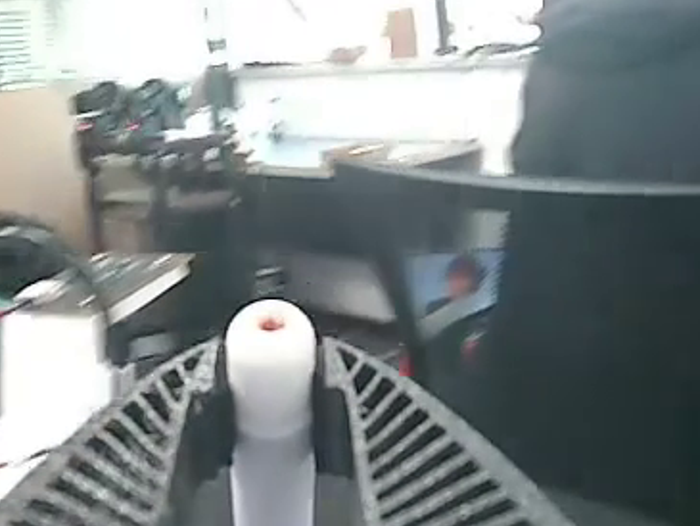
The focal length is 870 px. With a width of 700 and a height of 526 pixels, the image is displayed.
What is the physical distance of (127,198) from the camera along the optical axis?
2126 mm

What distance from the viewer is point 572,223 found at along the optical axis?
752 millimetres

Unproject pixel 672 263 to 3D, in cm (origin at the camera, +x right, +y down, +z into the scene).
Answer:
(26.3, 0.0, 72.3)

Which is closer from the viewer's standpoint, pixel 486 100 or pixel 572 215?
pixel 572 215

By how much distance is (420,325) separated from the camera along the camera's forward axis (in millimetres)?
907

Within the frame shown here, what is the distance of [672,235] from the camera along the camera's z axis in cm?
71.6

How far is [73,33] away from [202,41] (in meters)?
0.508

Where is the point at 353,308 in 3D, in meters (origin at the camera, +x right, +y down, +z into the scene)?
(0.011, 0.127, 2.463)

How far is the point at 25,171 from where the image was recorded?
200.9 cm

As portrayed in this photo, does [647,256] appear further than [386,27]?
No

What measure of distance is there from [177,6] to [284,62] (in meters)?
0.510

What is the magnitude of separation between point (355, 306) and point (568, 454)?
165.5 cm

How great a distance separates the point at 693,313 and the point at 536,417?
18.0cm

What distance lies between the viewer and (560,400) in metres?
0.807

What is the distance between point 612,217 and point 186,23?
2.931 m

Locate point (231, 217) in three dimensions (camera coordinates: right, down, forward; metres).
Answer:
(-0.304, -0.115, 2.212)

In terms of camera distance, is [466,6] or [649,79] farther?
[466,6]

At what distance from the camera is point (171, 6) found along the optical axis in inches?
131.66

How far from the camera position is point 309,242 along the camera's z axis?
2.336 meters

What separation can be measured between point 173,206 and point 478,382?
1408 millimetres

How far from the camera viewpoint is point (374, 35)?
300.4 cm
